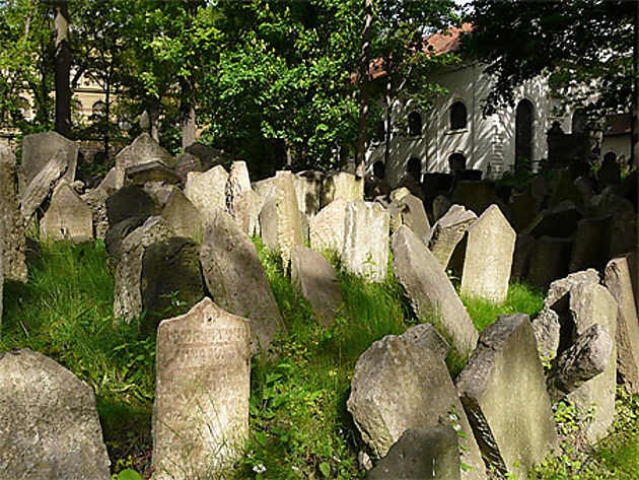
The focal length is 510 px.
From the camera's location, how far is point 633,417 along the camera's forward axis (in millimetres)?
3738

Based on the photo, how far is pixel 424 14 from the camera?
18469mm

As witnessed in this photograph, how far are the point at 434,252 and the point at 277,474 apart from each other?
2.97 m

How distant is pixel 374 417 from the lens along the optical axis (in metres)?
2.44

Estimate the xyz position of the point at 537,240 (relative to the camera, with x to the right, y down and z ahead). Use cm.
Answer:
(242, 0, 564)

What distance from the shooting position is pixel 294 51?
50.1ft

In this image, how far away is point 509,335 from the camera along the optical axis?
2.72 metres

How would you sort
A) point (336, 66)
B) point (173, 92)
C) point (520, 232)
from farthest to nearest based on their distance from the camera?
point (173, 92) > point (336, 66) > point (520, 232)

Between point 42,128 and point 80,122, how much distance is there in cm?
929

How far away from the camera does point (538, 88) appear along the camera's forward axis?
1031 inches

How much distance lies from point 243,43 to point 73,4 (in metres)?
9.02

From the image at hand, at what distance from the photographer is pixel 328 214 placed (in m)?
5.33

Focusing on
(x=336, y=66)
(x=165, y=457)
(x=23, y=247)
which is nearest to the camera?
(x=165, y=457)

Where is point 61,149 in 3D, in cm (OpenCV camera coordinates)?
(-401, -140, 789)

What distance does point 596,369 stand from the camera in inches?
123

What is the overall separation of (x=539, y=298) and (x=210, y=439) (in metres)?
3.67

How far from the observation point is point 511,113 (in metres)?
25.7

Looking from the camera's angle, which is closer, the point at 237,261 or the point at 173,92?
the point at 237,261

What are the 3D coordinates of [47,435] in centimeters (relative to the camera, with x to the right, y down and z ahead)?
(-105, 75, 195)

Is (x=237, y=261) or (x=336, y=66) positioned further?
(x=336, y=66)

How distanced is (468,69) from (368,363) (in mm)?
26060

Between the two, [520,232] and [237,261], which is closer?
[237,261]

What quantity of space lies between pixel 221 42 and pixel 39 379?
15.4 meters
